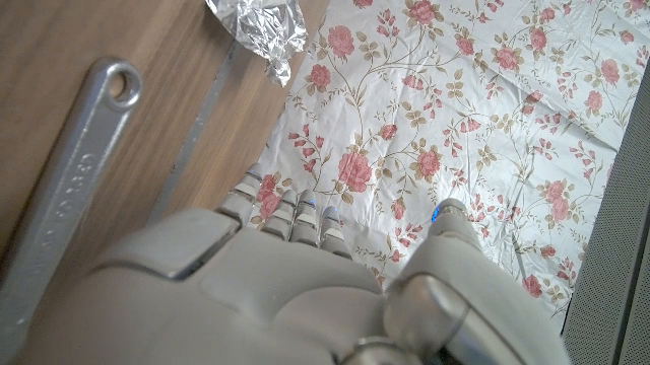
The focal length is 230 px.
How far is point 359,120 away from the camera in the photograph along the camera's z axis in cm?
52.1

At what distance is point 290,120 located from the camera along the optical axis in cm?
49.5

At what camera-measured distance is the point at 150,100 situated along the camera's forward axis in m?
0.141

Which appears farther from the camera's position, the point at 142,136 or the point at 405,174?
the point at 405,174

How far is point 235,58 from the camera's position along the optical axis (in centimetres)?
21.5

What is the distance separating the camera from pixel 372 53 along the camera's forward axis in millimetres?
525

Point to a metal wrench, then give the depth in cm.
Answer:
(61, 233), 11.1 cm

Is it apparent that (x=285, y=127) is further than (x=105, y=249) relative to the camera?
Yes

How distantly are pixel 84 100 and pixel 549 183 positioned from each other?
83.9 cm

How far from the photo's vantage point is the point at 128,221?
16.5 centimetres

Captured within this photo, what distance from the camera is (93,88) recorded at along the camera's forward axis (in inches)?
4.01

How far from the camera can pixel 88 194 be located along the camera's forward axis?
11.7 centimetres

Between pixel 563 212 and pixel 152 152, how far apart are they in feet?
2.825

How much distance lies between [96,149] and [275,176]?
1.252 ft

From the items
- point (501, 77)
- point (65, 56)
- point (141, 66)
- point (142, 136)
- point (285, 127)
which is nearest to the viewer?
point (65, 56)

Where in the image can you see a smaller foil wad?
(258,24)

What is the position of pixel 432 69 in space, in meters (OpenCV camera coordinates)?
(0.249, -0.271, 0.549)

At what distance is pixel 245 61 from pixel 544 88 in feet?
2.438

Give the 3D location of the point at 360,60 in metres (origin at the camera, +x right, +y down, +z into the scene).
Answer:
(0.071, -0.277, 0.521)
